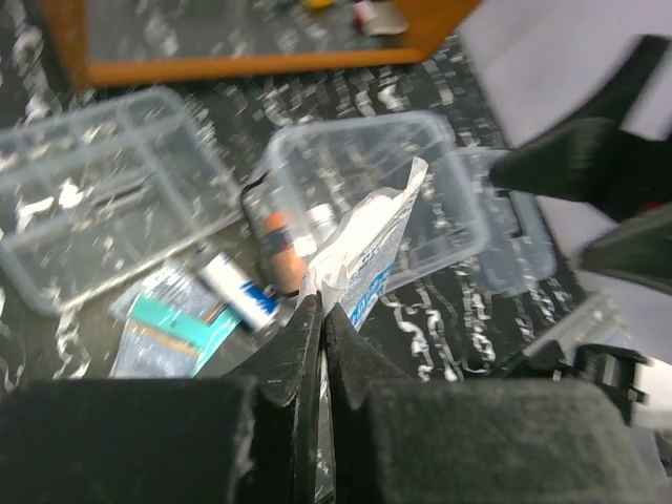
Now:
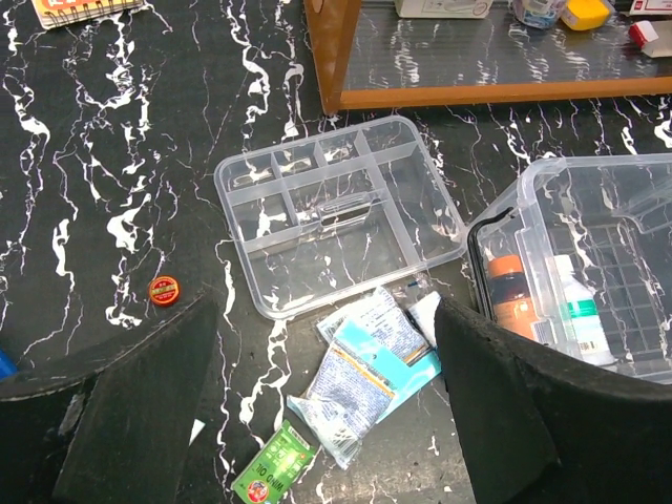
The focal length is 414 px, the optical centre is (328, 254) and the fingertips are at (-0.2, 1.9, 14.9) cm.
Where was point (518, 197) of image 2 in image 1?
[271, 162]
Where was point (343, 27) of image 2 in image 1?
out of view
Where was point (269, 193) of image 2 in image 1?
[24, 182]
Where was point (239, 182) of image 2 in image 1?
out of view
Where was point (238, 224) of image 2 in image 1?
out of view
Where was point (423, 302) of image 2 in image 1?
[211, 265]
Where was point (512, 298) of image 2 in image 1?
[285, 248]
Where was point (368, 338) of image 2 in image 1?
[164, 309]
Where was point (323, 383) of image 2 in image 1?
[125, 361]
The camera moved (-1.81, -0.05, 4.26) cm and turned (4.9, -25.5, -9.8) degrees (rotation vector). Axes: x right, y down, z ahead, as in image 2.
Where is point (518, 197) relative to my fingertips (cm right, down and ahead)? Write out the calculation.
Match in image 1: (271, 162)
Lens distortion: small
Without the rotation = (271, 162) rotated by (-4.9, 25.5, 9.8) degrees = (473, 203)
Disparity in x = 473 - 518 = -45 px
Pixels from centre = 473 - 328 = 145 px
Depth = (focal length × move right - pixels from centre × move ahead) / disparity = (414 × (-1.81) - 145 × 4.26) / (-45) = (-749.34 - 617.7) / (-45) = -1367.04 / (-45) = 30.4 cm
Right of the camera = (x - centre x) × depth / focal length = (518 - 328) × 30.4 / 414 = 14.0 cm
Down from the camera = (y - centre y) × depth / focal length = (197 - 254) × 30.4 / 414 = -4.2 cm
From the fingertips = (right, down, depth) - fingertips = (14.0, -4.2, 30.4) - (-0.2, 1.9, 14.9) = (14.2, -6.1, 15.5) cm
Between the fingers? no
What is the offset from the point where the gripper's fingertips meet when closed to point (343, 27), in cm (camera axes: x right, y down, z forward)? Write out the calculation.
Match in image 1: out of view, so can't triangulate
Depth ≈ 32.1 cm
Right of the camera ≈ 1.2 cm
Down from the camera ≈ -17.8 cm
From the fingertips = (right, down, depth) - fingertips = (1.2, -17.8, 32.1) - (-0.2, 1.9, 14.9) = (1.4, -19.7, 17.2) cm
Between the fingers? no
